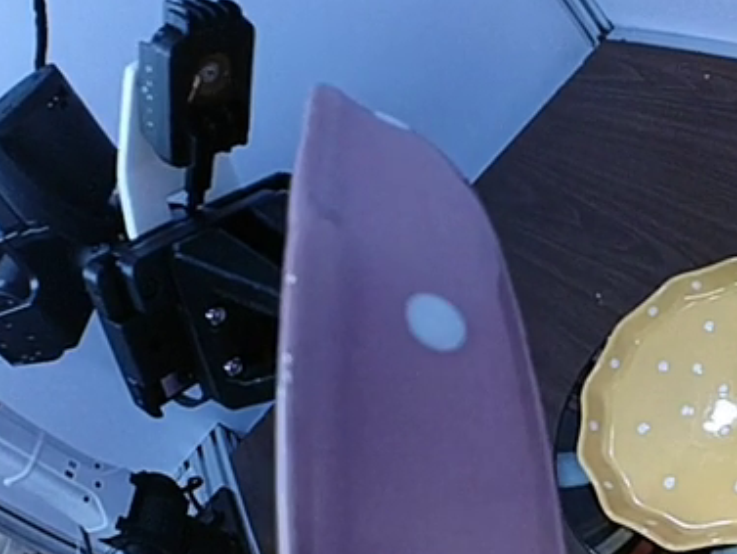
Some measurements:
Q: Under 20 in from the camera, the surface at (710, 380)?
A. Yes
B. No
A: A. Yes
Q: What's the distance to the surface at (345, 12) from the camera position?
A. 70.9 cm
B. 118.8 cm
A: A. 70.9 cm
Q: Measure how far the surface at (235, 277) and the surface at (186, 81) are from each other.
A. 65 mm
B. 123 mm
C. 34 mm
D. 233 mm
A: A. 65 mm
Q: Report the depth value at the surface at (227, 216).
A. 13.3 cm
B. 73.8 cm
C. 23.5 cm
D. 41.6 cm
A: C. 23.5 cm
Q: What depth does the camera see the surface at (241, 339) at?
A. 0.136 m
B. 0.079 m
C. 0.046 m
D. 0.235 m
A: D. 0.235 m
